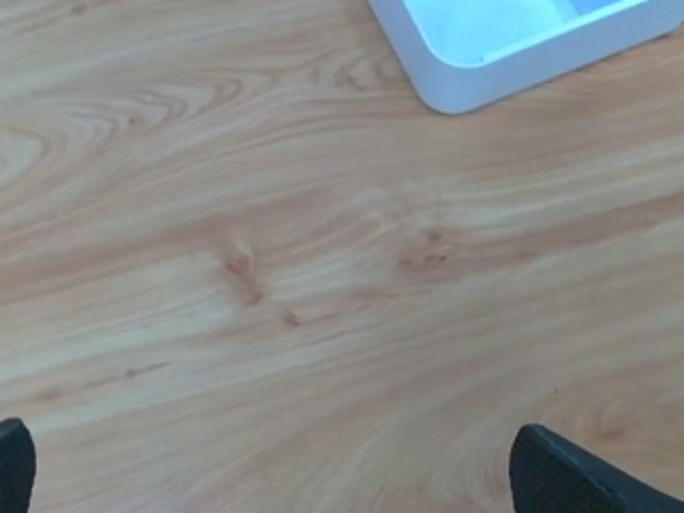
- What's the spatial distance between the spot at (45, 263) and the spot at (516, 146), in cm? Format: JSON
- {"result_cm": 23.2}
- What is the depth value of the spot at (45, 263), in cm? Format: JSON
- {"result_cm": 38.7}
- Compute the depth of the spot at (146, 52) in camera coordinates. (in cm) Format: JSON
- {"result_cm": 42.9}
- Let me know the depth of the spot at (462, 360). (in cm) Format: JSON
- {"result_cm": 37.6}
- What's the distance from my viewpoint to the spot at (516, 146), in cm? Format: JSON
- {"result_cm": 41.6}
